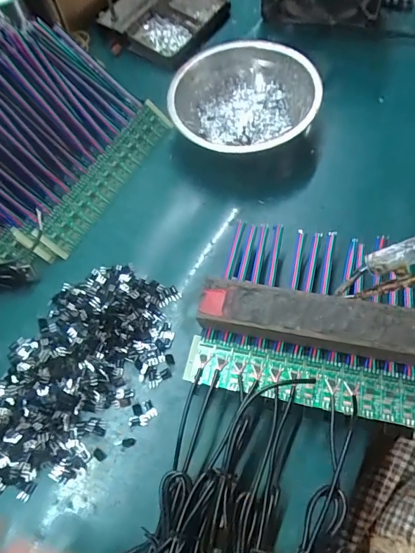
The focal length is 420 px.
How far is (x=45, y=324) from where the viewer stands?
1.031ft

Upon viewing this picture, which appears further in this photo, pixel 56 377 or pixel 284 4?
pixel 284 4

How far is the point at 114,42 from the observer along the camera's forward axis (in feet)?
1.45

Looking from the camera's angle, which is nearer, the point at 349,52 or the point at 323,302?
the point at 323,302

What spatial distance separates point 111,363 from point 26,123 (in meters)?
0.19

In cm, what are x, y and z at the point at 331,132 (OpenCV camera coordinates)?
(10.8, -12.5, 36.8)

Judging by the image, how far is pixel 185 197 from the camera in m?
0.37

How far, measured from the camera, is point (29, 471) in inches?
10.47

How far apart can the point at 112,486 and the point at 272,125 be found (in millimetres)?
312

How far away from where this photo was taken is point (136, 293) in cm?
31.4

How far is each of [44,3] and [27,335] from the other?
356mm

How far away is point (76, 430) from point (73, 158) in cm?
21.3

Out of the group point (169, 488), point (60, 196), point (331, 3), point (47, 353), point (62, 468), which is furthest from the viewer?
point (331, 3)

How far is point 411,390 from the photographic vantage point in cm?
25.8

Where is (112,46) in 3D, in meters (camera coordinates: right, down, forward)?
(-0.100, -0.240, 0.445)

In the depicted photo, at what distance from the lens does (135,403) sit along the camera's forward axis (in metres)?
0.28

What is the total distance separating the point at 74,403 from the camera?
28.3 centimetres

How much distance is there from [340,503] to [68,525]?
165 millimetres

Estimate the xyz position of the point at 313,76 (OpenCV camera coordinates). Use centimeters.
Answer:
(8.9, -16.8, 35.7)

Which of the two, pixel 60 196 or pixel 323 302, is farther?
pixel 60 196

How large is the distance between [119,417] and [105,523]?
0.207 ft

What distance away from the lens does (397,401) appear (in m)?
0.26

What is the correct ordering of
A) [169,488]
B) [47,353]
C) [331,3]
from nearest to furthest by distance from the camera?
[169,488] < [47,353] < [331,3]
